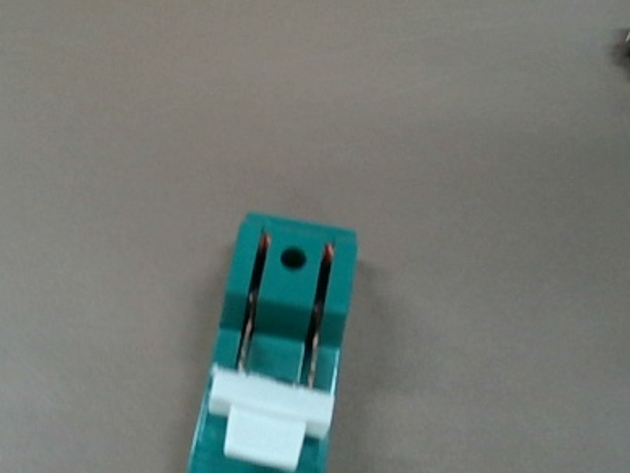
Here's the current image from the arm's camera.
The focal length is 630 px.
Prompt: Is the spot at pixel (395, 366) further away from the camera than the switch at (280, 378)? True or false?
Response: true

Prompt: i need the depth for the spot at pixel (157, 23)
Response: ~31.8cm

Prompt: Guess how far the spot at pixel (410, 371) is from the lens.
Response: ~24.2cm

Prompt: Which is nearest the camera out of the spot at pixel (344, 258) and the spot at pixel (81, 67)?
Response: the spot at pixel (344, 258)

